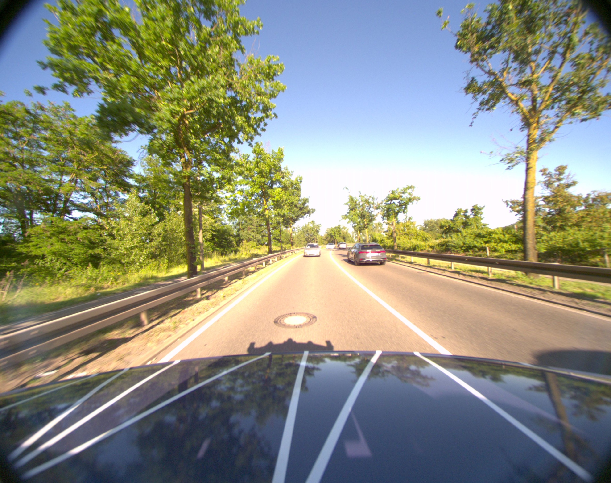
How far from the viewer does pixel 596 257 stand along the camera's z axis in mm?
7791

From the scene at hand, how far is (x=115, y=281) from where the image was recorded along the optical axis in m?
9.78

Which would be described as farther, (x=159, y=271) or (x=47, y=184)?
(x=47, y=184)

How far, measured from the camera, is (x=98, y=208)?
20109 millimetres

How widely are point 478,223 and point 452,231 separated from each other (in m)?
2.42

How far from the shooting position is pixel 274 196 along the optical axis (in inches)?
740

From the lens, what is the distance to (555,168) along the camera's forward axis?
1116cm

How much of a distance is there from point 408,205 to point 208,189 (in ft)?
54.4

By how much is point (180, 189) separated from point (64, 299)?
541cm

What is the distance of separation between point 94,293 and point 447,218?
3067 centimetres

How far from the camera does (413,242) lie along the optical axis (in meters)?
26.8

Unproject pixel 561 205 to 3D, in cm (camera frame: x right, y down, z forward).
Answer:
(1275, -192, 1073)

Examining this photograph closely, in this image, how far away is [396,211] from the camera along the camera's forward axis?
1759 cm

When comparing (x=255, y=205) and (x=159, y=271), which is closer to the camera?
(x=159, y=271)

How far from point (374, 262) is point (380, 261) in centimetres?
28

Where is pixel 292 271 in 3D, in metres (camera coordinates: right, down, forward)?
(-0.82, 1.58, 12.30)

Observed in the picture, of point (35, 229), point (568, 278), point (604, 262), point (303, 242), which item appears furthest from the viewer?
point (303, 242)

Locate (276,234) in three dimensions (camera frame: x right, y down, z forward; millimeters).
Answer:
(-7899, -2385, 56721)

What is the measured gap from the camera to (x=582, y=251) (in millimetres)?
8048

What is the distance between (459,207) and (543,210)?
13.6 metres

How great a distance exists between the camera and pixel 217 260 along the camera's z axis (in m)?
19.6

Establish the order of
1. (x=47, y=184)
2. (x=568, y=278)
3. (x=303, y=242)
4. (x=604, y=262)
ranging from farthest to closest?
(x=303, y=242) > (x=47, y=184) > (x=604, y=262) > (x=568, y=278)

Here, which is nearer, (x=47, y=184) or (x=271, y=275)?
(x=271, y=275)
